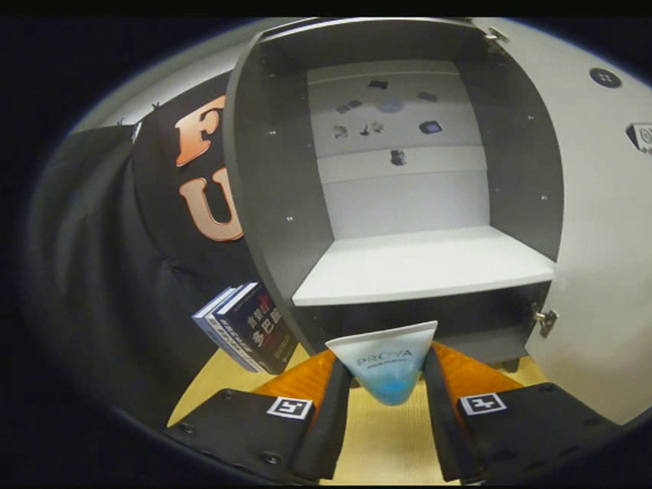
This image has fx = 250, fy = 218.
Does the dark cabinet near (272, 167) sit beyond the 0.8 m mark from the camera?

No

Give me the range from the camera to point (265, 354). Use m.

Seen from the camera, point (265, 354) lies at a depth of 0.506 m.

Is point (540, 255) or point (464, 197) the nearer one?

Out of point (540, 255) and point (464, 197), closest to the camera is point (540, 255).

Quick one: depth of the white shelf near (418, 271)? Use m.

Looking through the camera, the white shelf near (418, 271) is about 0.335 m away.

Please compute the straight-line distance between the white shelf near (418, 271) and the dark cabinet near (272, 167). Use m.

From the white shelf near (418, 271) to the dark cabinet near (272, 167) it is 0.269 m.

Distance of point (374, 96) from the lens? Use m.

Along the camera's viewing axis, point (374, 96) is 0.464 m out.

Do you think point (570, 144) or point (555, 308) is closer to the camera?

Comparing how far point (570, 144) and point (555, 308) are from the camera, the nearer is point (570, 144).

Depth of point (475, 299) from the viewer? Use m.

Point (475, 299) lies at roughly 0.497 m from the camera.

